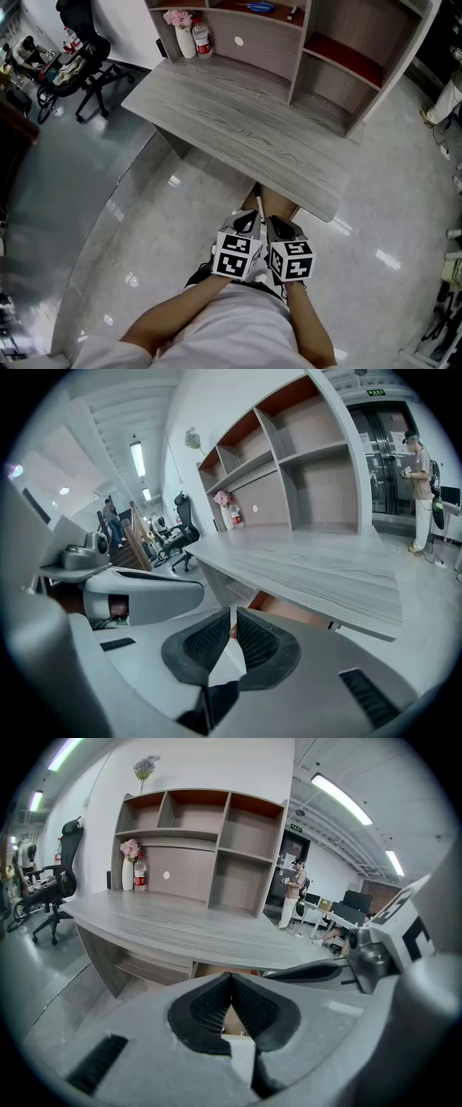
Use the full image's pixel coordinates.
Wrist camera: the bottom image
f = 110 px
Estimate the distance that separates the drawer at <217, 970> and the surface at <248, 857>. Measure in centimetres. Number only. Answer: 47.8
What's the depth of the drawer at <217, 970> in this frame (centimetres)? Number only. Answer: 33.2
Going by depth from the camera, is the surface at <235, 965> the nearer one relative to the surface at <248, 857>? True or false? Answer: true
Checking: how far is the surface at <133, 881> from the surface at <135, 976> (centimetres)? Number only. Answer: 77.2
I need to know if the surface at <317, 871> is closer than 200 centimeters to the camera. True or false? Answer: false
Range to the surface at <135, 976> (centimetres)? Number only. Answer: 69.0
